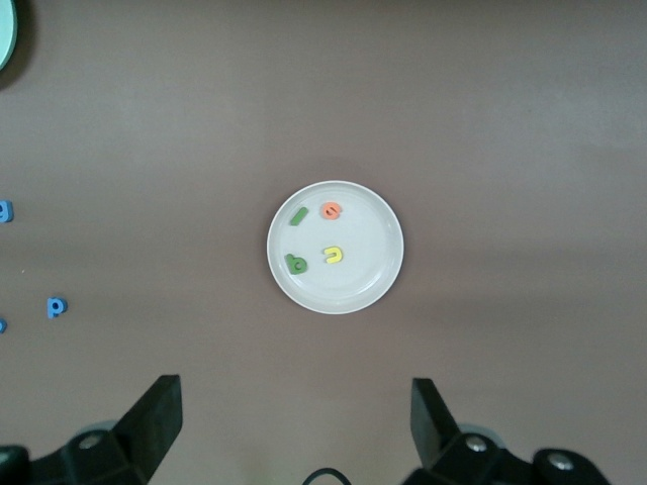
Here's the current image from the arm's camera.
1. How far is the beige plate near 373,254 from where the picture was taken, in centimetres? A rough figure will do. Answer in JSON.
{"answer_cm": 59}
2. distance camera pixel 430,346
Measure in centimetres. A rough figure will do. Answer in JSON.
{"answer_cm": 62}
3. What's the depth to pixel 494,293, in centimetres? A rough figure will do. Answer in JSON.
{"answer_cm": 60}
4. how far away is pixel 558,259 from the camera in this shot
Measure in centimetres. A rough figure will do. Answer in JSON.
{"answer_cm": 59}
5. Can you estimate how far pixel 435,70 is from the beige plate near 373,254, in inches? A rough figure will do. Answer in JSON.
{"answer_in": 11}
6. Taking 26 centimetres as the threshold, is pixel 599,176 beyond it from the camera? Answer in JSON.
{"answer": true}
